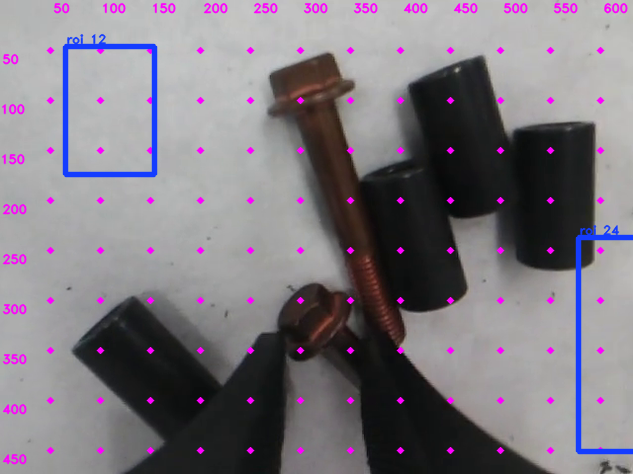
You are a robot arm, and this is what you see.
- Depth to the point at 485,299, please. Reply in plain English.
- Around 126 mm.
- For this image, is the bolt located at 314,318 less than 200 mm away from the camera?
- Yes.
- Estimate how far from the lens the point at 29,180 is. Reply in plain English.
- Around 107 mm.
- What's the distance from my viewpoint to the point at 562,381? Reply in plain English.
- Somewhere near 134 mm.
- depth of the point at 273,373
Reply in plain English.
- The point at 273,373 sits about 93 mm away.
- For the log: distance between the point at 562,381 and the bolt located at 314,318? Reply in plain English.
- It comes to 74 mm.
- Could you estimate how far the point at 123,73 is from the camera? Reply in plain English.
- 104 mm or so.
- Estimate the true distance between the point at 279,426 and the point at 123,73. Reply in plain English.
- Straight line: 81 mm.
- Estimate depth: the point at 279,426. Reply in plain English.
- It's roughly 99 mm from the lens.
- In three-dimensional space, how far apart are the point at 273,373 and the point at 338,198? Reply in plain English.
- It comes to 38 mm.
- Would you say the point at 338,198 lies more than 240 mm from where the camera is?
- No.
